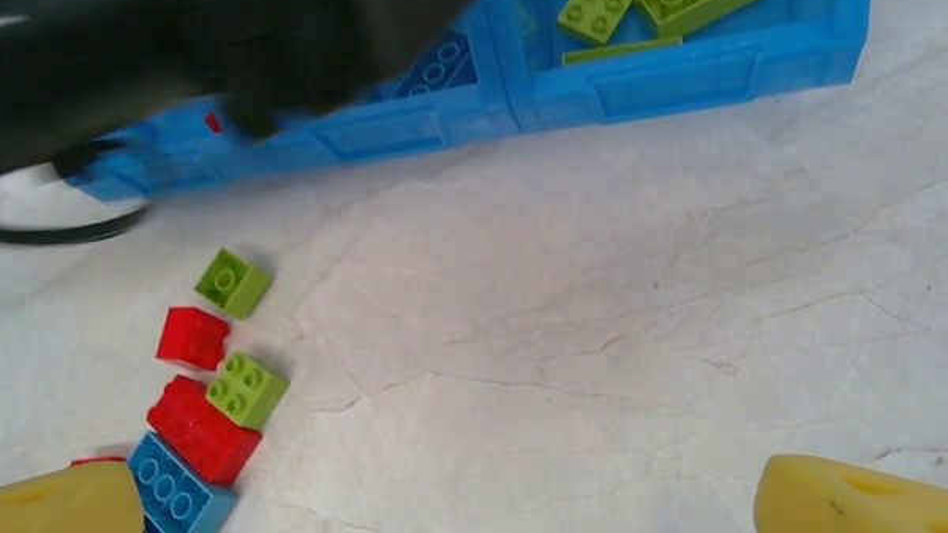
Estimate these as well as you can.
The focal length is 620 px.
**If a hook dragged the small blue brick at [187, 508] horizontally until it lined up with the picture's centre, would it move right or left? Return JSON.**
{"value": "right"}

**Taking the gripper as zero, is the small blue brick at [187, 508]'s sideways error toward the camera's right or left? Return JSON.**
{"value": "left"}

